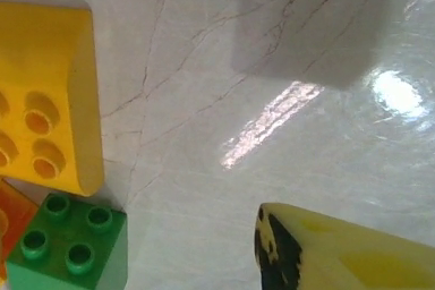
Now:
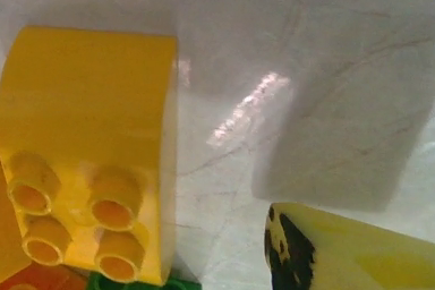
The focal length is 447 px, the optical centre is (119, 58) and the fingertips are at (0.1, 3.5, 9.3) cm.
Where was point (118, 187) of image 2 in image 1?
[42, 105]
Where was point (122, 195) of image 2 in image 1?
[45, 111]
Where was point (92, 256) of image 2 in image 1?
[29, 160]
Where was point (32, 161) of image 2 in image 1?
out of view
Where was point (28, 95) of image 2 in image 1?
out of view
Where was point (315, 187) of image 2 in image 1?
[193, 126]
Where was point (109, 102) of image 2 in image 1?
[40, 49]
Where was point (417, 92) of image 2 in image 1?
[245, 51]
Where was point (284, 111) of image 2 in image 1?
[165, 66]
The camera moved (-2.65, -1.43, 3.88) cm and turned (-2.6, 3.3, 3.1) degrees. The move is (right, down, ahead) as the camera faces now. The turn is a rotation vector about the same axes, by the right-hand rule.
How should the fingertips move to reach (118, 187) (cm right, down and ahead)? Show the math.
Match in image 1: (42, 105)
Lens distortion: small
With the camera's turn undone = (42, 105) rotated by (2.6, -3.3, -3.1) degrees = (18, 90)
Shift in x = 18 - 118 = -100 px
Pixels from centre = 18 - 119 = -101 px
Depth = (focal length * move right - pixels from centre * move ahead) / shift = (447 * (-2.65) - (-101) * 3.88) / (-100) = (-1184.55 - (-391.88)) / (-100) = -792.67 / (-100) = 7.9 cm
Right of the camera = (x - centre x) * depth / focal length = (118 - 119) * 7.9 / 447 = 0.0 cm
Down from the camera = (y - centre y) * depth / focal length = (187 - 58) * 7.9 / 447 = 2.3 cm
From the fingertips = (right, down, depth) - fingertips = (0.0, 2.3, 7.9) - (0.1, 3.5, 9.3) = (-0.1, -1.2, -1.4) cm
Between the fingers? maybe
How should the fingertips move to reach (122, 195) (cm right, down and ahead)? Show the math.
Match in image 1: (45, 111)
Lens distortion: small
With the camera's turn undone = (45, 111) rotated by (2.6, -3.3, -3.1) degrees = (21, 96)
Shift in x = 21 - 122 = -101 px
Pixels from centre = 21 - 119 = -98 px
Depth = (focal length * move right - pixels from centre * move ahead) / shift = (447 * (-2.65) - (-98) * 3.88) / (-101) = (-1184.55 - (-380.24)) / (-101) = -804.31 / (-101) = 8.0 cm
Right of the camera = (x - centre x) * depth / focal length = (122 - 119) * 8.0 / 447 = 0.1 cm
Down from the camera = (y - centre y) * depth / focal length = (195 - 58) * 8.0 / 447 = 2.5 cm
From the fingertips = (right, down, depth) - fingertips = (0.1, 2.5, 8.0) - (0.1, 3.5, 9.3) = (0.0, -1.0, -1.3) cm
Between the fingers? maybe
